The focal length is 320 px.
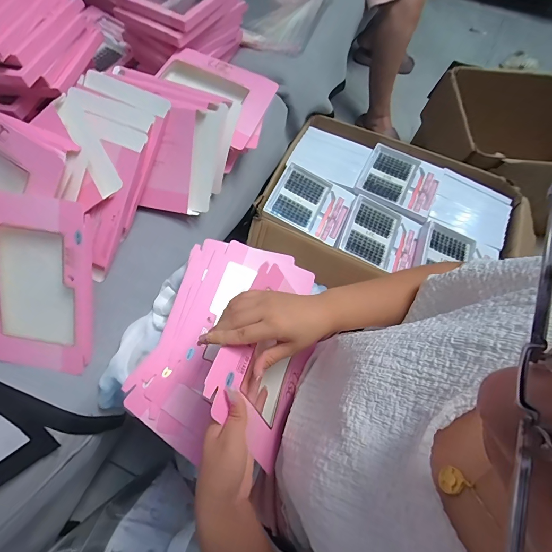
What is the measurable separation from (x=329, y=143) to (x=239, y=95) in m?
0.291

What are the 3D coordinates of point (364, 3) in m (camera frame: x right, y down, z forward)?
(0.274, -0.844, 1.001)

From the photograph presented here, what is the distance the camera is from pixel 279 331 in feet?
1.166

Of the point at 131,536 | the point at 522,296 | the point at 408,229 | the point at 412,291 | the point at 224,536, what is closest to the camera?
the point at 522,296

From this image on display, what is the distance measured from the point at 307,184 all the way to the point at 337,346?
482 millimetres

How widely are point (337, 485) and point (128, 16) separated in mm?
846

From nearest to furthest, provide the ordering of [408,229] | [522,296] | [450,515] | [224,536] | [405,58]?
[450,515], [522,296], [224,536], [408,229], [405,58]

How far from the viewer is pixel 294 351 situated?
368mm

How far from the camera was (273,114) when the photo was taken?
0.709 m

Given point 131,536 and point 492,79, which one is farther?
point 492,79

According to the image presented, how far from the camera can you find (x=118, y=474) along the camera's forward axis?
78.3 centimetres

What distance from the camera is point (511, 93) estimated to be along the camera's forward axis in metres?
0.972

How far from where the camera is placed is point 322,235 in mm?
719

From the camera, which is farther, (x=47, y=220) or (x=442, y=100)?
(x=442, y=100)

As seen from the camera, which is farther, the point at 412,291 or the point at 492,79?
the point at 492,79

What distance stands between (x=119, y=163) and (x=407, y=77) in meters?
1.348

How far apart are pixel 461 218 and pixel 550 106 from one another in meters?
0.667

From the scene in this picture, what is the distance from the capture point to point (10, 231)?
41.3 centimetres

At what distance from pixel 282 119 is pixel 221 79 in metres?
0.194

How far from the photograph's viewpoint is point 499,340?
235 millimetres

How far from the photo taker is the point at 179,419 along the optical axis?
0.452 m

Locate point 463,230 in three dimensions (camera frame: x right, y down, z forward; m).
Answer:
(0.425, -0.104, 0.731)

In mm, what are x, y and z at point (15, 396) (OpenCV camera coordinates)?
(-353, 162, 436)
